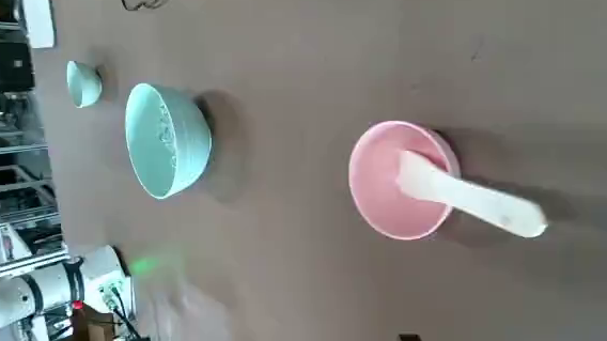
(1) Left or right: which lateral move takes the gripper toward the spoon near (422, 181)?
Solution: Right.
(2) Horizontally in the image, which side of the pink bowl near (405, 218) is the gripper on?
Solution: Left.
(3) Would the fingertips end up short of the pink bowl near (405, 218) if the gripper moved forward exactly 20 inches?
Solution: No.
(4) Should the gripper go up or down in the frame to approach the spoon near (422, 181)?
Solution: Up.
